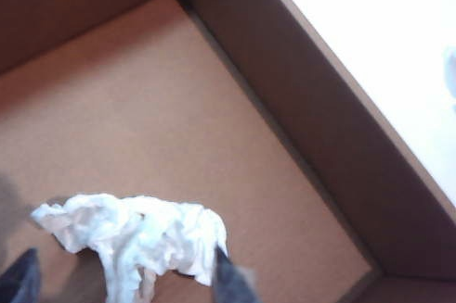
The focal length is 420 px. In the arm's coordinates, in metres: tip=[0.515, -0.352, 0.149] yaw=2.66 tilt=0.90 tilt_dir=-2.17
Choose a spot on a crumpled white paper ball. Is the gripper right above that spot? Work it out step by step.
Crumpled white paper ball: at (135, 235)
Going straight down, the gripper lands at: (115, 265)
Error right in the picture: about 0.007 m
Error up in the picture: about 0.010 m
Picture right, in the arm's axes = (cos(yaw), sin(yaw)) = (cos(2.66), sin(2.66)) = (-0.886, 0.463)
Picture up, in the arm's axes = (-sin(yaw), cos(yaw)) = (-0.463, -0.886)
Move = error right * picture right + error up * picture up = 0.007 * (-0.886, 0.463) + 0.010 * (-0.463, -0.886) = (-0.011, -0.006) m
Target = tip + move = (0.515, -0.352) + (-0.011, -0.006) = (0.504, -0.358) m
Length of the move = sqrt((-0.011)^2 + (-0.006)^2) = 0.013 m
Lined up (within 0.02 m)? 0.013 < 0.02, so yes
